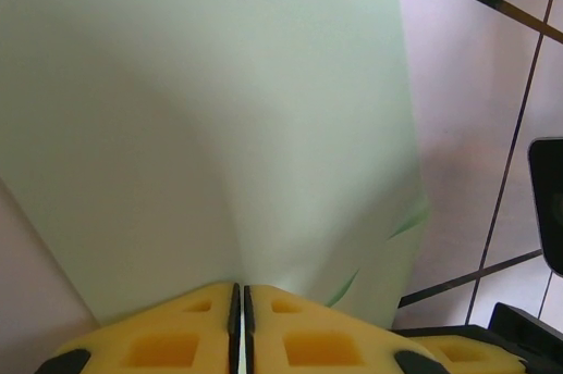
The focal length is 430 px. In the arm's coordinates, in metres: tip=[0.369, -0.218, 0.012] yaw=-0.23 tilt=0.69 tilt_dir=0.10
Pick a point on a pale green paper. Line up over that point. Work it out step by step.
Pale green paper: at (186, 101)
Where the gripper would land: (236, 298)
Error right in the picture ≈ -0.012 m
Error up in the picture ≈ 0.046 m
Picture right, in the arm's axes = (cos(yaw), sin(yaw)) = (cos(-0.23), sin(-0.23)) = (0.974, -0.228)
Picture up, in the arm's axes = (-sin(yaw), cos(yaw)) = (0.228, 0.974)
Move = error right × picture right + error up × picture up = -0.012 × (0.974, -0.228) + 0.046 × (0.228, 0.974) = (-0.001, 0.048) m
Goal = tip + move = (0.369, -0.218) + (-0.001, 0.048) = (0.368, -0.170) m
Length of the move = √((-0.001)² + 0.048²) = 0.048 m
Lined up to begin with (within 0.02 m)? 0.048 ≥ 0.02, so no
